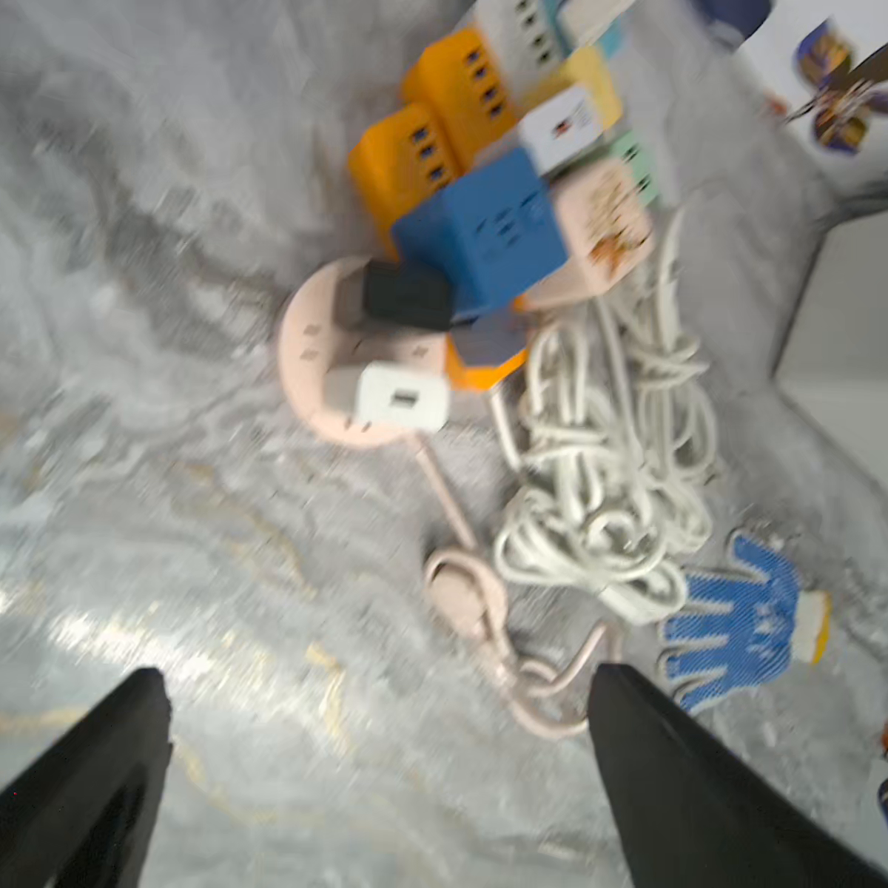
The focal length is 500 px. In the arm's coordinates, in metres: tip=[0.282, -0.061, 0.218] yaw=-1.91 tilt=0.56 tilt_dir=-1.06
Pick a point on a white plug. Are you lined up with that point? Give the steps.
White plug: pixel (383, 393)
Going straight down, the gripper lands at: (246, 490)
Gap right in the image ≈ 0.051 m
Gap up in the image ≈ 0.054 m
Image right, in the arm's axes = (cos(yaw), sin(yaw)) = (cos(-1.91), sin(-1.91)) = (-0.333, -0.943)
Image up, in the arm's axes = (-sin(yaw), cos(yaw)) = (0.943, -0.333)
Move = gap right × image right + gap up × image up = 0.051 × (-0.333, -0.943) + 0.054 × (0.943, -0.333) = (0.034, -0.066) m
New position = tip + move = (0.282, -0.061) + (0.034, -0.066) = (0.316, -0.127) m
Length of the move = √(0.034² + (-0.066)²) = 0.074 m
Lined up (within 0.02 m)? 0.074 ≥ 0.02, so no
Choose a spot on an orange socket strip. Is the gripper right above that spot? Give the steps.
Orange socket strip: pixel (403, 168)
Going straight down, the gripper lands at: (246, 490)
Gap right in the image ≈ 0.088 m
Gap up in the image ≈ 0.174 m
Image right, in the arm's axes = (cos(yaw), sin(yaw)) = (cos(-1.91), sin(-1.91)) = (-0.333, -0.943)
Image up, in the arm's axes = (-sin(yaw), cos(yaw)) = (0.943, -0.333)
Move = gap right × image right + gap up × image up = 0.088 × (-0.333, -0.943) + 0.174 × (0.943, -0.333) = (0.135, -0.141) m
New position = tip + move = (0.282, -0.061) + (0.135, -0.141) = (0.417, -0.202) m
Length of the move = √(0.135² + (-0.141)²) = 0.195 m
Lined up (within 0.02 m)? 0.195 ≥ 0.02, so no
